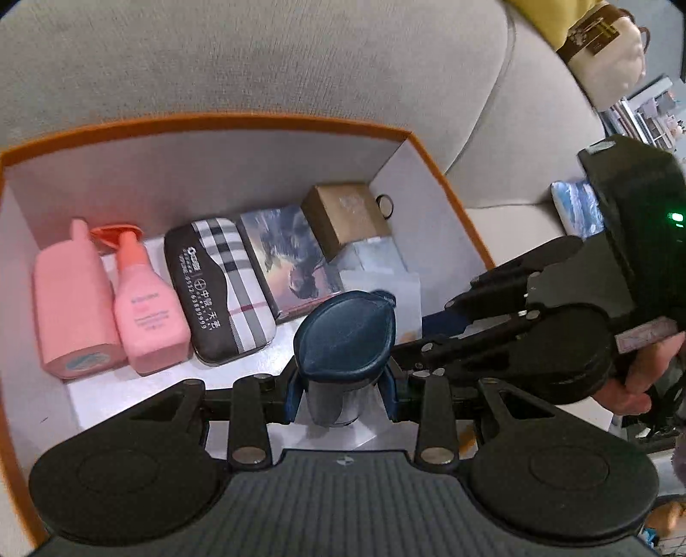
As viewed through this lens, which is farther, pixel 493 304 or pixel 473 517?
pixel 493 304

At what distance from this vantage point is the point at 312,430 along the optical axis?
20.2cm

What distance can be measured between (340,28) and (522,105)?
30.2cm

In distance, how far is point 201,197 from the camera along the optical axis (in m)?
0.195

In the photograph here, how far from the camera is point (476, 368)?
0.429 feet

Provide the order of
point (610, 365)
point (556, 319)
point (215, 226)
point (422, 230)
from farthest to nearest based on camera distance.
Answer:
1. point (422, 230)
2. point (215, 226)
3. point (556, 319)
4. point (610, 365)

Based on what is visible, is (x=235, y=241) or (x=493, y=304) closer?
(x=493, y=304)

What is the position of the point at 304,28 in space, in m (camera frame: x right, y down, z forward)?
(-0.021, -0.154, 0.147)

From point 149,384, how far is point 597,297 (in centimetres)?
24.4

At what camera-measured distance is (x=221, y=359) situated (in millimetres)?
187

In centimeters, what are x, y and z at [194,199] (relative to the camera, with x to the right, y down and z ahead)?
(-9.5, -5.8, 19.3)

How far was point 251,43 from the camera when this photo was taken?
0.139 metres

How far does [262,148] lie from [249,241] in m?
0.067

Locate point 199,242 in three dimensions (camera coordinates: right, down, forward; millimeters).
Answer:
(-94, -30, 203)

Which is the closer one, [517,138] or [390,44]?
[390,44]

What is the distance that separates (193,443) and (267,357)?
0.504 ft

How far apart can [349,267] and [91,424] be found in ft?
0.691

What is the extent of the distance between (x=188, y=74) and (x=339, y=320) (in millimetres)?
151

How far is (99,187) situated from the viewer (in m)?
0.137

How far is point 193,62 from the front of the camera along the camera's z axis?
0.129m

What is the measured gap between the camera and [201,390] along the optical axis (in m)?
0.091

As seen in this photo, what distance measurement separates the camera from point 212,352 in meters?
0.183

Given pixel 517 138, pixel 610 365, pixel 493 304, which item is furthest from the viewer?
pixel 517 138
